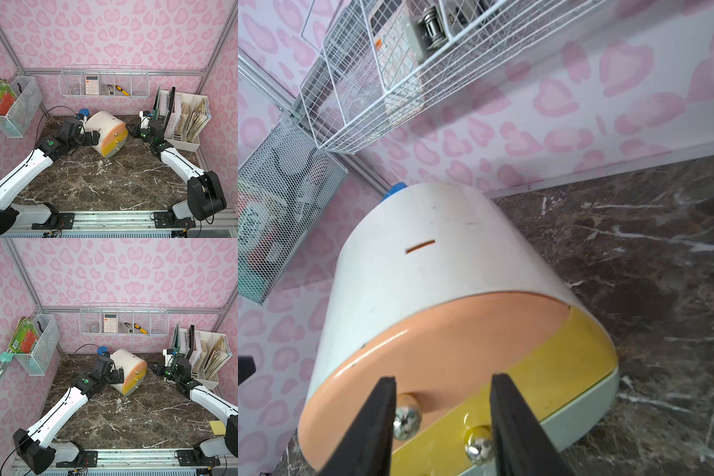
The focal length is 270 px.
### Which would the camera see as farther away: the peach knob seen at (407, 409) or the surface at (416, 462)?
The surface at (416, 462)

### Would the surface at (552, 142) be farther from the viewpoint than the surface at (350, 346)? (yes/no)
Yes

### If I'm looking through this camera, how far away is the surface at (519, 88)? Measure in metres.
About 0.419m

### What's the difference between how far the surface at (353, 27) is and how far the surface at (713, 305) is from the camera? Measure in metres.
About 0.100m

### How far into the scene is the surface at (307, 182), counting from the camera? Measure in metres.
About 0.571m

